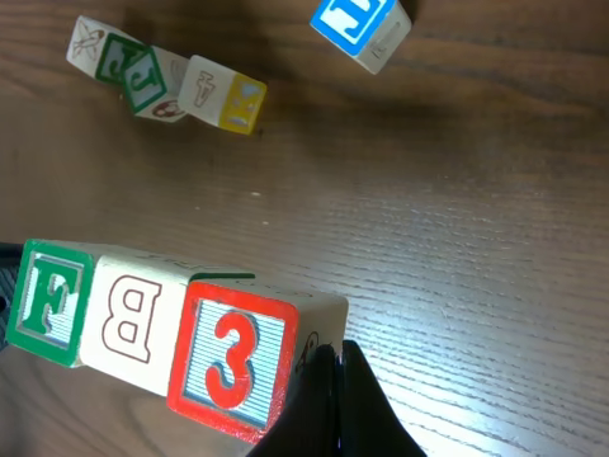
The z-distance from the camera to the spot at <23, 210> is 348 mm.
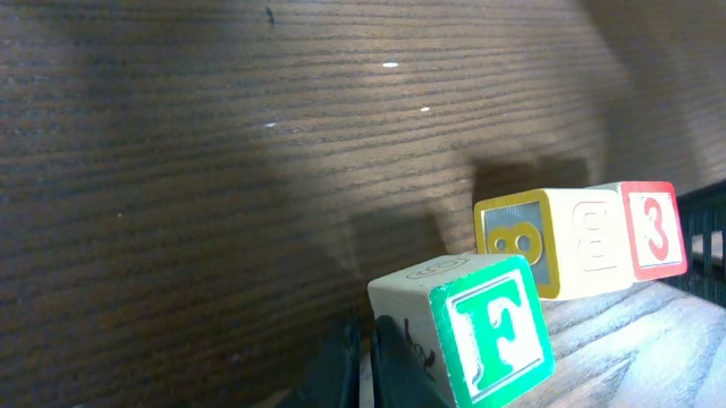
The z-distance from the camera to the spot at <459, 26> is 134 mm.
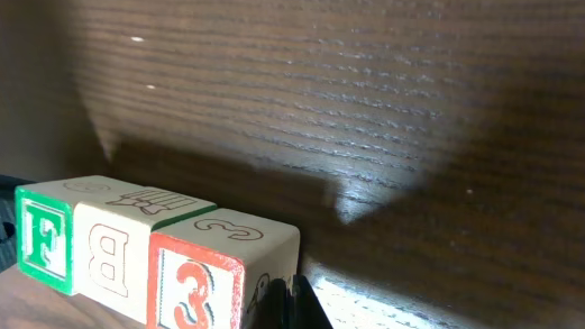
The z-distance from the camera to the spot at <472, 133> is 86 mm.
